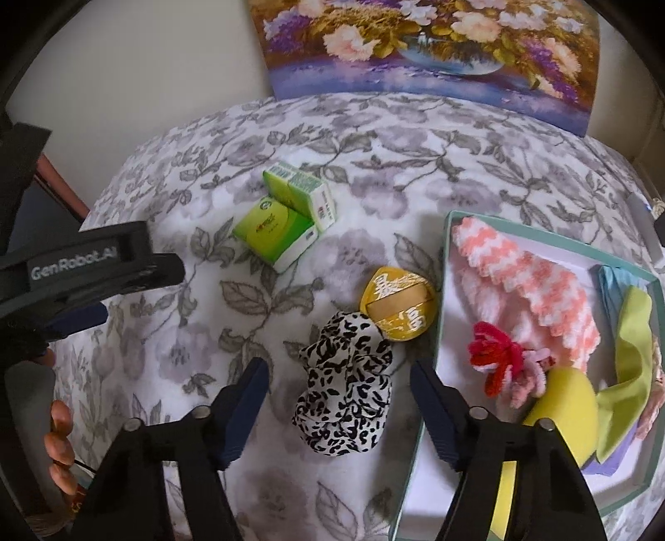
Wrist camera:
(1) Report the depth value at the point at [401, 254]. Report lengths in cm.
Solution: 19.8
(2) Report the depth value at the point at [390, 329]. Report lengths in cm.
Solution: 16.0
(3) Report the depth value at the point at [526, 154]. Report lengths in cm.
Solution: 22.5
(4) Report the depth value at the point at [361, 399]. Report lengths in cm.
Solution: 13.9
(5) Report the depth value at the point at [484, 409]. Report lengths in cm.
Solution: 7.3
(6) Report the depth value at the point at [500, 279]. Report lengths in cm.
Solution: 14.2
